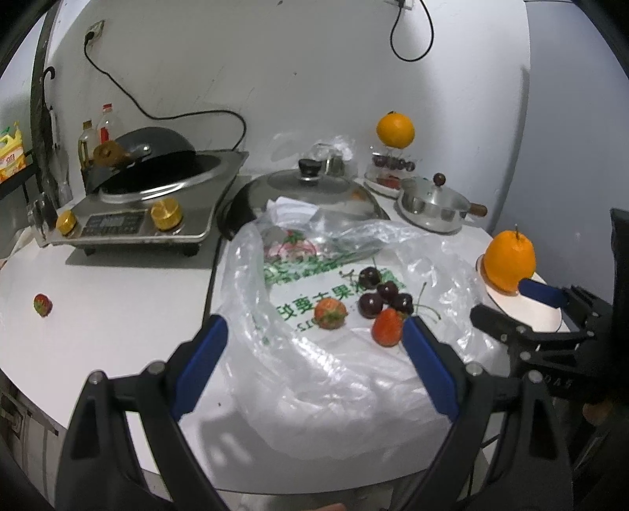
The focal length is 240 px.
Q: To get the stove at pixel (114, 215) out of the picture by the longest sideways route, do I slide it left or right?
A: right
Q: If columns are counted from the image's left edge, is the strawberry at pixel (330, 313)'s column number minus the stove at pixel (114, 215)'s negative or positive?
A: positive
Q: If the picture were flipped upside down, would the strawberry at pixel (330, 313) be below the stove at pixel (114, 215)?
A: no
